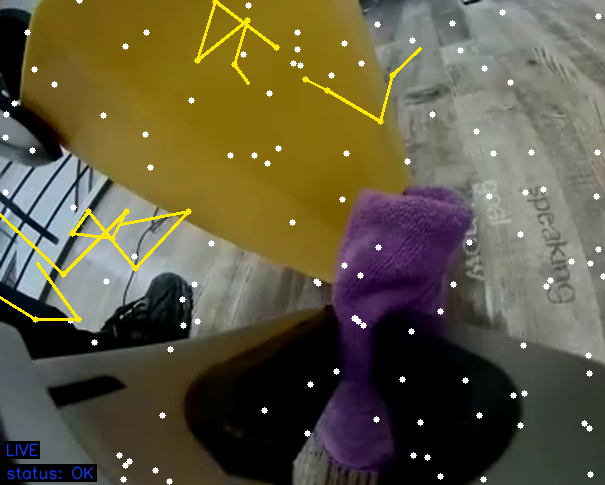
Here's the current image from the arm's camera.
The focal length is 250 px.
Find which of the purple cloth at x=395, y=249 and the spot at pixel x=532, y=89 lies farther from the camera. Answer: spot at pixel x=532, y=89
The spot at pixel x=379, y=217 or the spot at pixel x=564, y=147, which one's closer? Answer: spot at pixel x=379, y=217
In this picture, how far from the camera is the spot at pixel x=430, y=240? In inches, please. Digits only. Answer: 3.5
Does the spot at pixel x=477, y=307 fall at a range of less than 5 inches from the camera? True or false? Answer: False.
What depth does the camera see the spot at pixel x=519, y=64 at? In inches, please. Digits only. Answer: 9.8
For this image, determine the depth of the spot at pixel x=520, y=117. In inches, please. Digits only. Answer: 8.6
